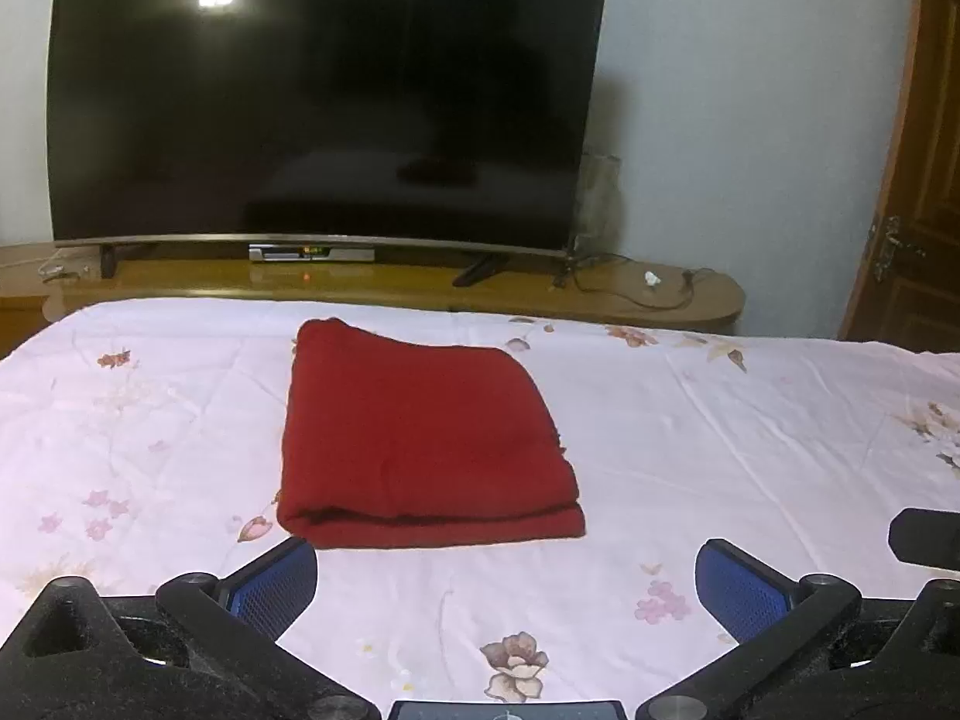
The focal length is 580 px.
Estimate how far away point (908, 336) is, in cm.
151.0
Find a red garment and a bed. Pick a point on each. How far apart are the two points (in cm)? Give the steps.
Red garment: at (423, 442), depth ≈ 46.6 cm
Bed: at (778, 427), depth ≈ 61.7 cm
Difference across the image ≈ 37.8 cm
Depth difference = 61.7 − 46.6 = 15.1 cm
Distance = √(difference across the image² + depth difference²) = √(37.8² + 15.1²) = 40.7 cm
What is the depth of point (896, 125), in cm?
123.2
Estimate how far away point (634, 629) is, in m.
0.36
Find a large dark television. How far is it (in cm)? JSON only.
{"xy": [325, 86], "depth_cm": 95.7}
